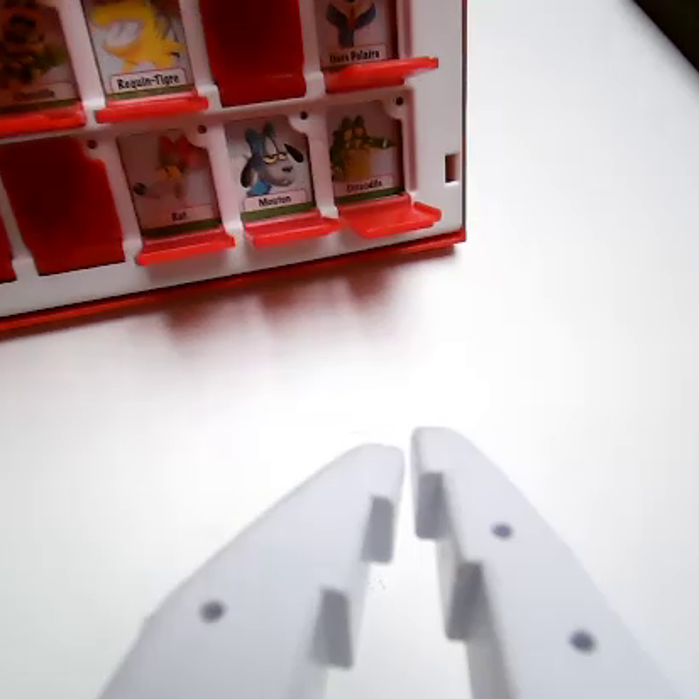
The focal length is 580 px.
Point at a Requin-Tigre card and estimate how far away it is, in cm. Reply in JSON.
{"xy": [139, 48], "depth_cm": 16.5}
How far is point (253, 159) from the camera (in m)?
0.187
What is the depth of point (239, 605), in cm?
6.4
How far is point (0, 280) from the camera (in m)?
0.176
